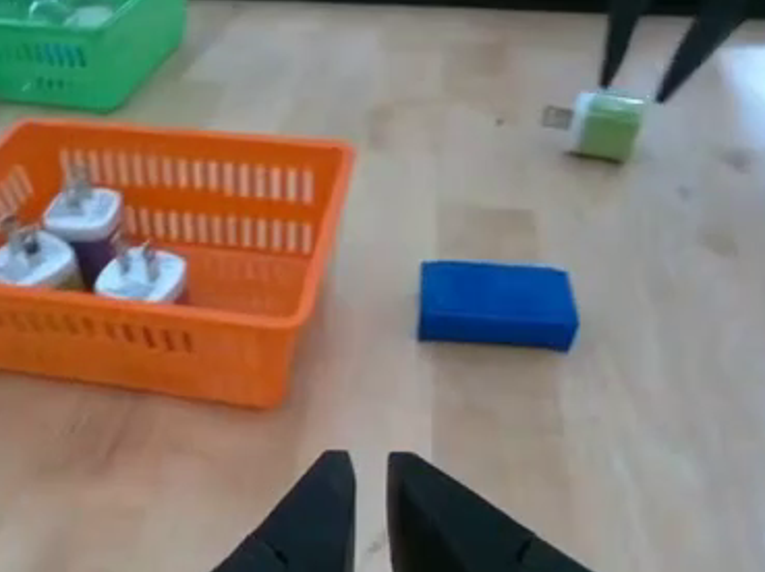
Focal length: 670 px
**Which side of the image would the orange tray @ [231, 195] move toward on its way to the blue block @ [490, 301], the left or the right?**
right

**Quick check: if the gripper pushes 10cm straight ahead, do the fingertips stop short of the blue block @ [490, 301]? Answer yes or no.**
yes

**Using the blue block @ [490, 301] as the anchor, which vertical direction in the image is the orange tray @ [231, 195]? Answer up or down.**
up

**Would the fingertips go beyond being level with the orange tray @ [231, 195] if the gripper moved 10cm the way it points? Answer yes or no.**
no

